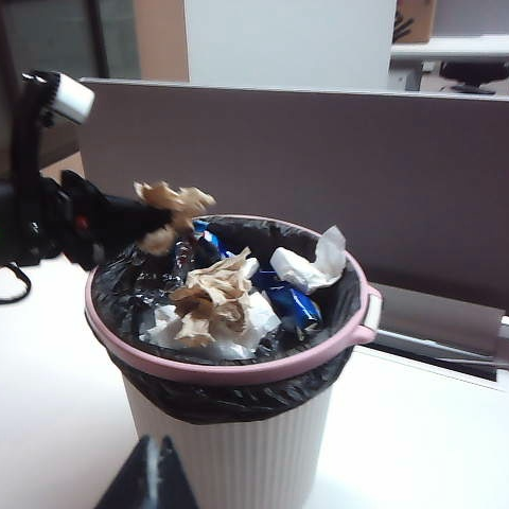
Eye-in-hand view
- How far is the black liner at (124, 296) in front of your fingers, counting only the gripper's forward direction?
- The black liner at (124, 296) is 30.6 centimetres ahead.
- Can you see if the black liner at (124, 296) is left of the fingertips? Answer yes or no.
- yes
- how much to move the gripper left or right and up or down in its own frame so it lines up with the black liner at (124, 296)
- The gripper should go 6.8 centimetres left and 19.3 centimetres down.
